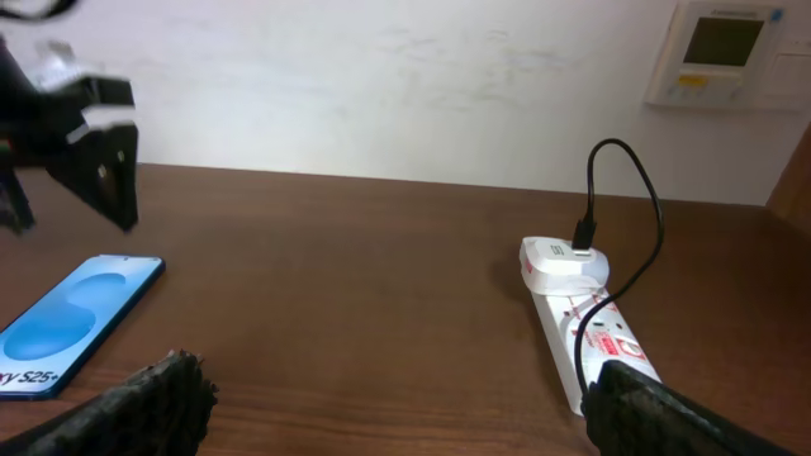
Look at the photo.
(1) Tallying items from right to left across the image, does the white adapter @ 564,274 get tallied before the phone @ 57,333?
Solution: yes
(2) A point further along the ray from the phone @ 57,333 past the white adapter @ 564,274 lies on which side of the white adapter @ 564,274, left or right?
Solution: right
